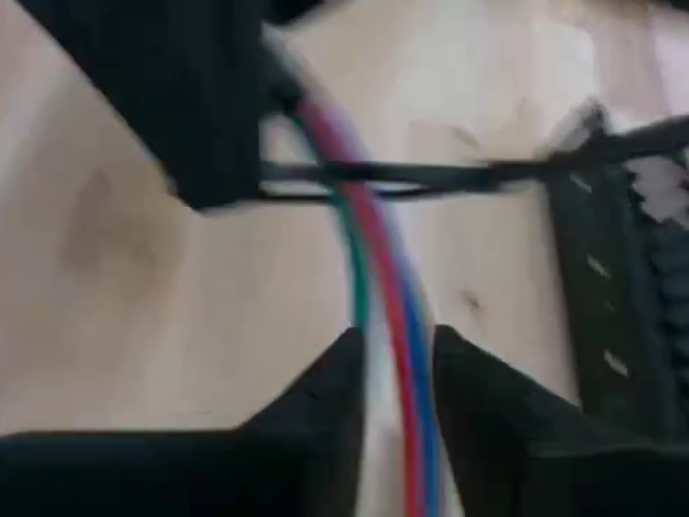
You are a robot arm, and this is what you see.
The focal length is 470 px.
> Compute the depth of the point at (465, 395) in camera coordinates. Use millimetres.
81 mm
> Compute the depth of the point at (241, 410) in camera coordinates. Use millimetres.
174 mm
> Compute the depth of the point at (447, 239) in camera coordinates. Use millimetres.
225 mm
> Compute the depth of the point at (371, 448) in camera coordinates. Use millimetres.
179 mm
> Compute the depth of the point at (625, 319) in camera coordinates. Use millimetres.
186 mm
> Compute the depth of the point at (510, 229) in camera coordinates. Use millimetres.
236 mm
